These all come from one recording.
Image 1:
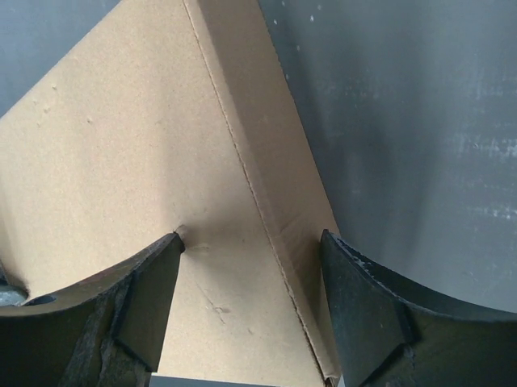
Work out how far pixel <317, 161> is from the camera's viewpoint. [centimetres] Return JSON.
{"result_cm": 17.1}

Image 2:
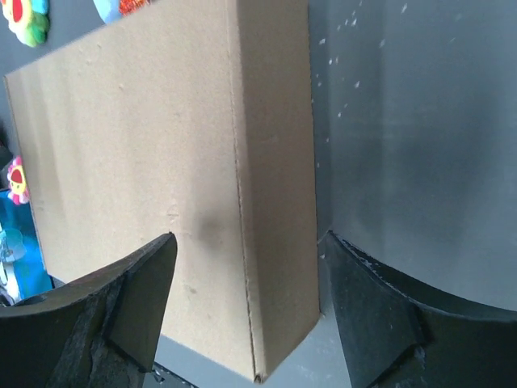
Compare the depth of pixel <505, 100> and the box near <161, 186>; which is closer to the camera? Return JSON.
{"result": "pixel <505, 100>"}

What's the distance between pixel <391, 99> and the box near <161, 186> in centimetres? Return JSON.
{"result_cm": 12.0}

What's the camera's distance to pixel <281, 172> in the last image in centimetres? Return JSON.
{"result_cm": 15.0}

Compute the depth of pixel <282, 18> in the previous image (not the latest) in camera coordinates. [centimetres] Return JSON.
{"result_cm": 16.0}

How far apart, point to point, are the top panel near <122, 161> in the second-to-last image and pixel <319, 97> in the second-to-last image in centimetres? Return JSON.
{"result_cm": 10.4}

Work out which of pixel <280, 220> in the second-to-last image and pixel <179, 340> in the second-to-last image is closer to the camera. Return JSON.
{"result": "pixel <280, 220> in the second-to-last image"}

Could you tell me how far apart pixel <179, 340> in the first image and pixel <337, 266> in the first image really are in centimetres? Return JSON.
{"result_cm": 9.9}

